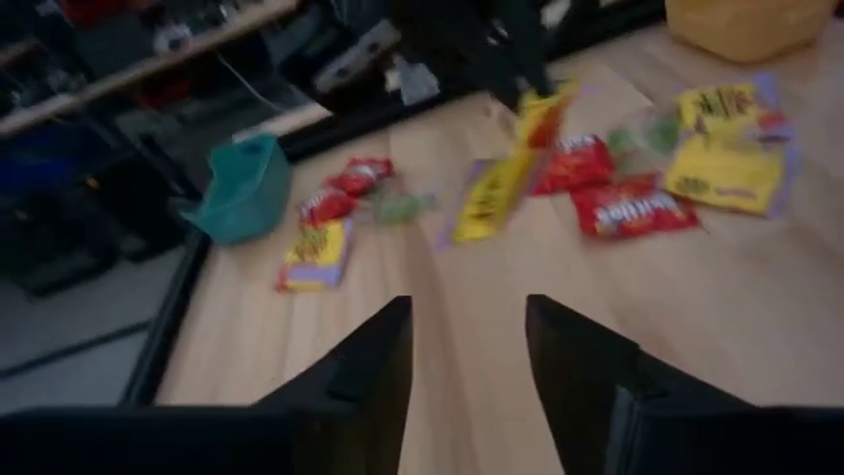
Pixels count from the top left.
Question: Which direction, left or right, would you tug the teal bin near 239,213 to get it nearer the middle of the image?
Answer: right

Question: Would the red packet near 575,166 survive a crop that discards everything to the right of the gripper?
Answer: no

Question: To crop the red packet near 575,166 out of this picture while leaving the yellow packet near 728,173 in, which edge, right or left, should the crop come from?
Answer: left

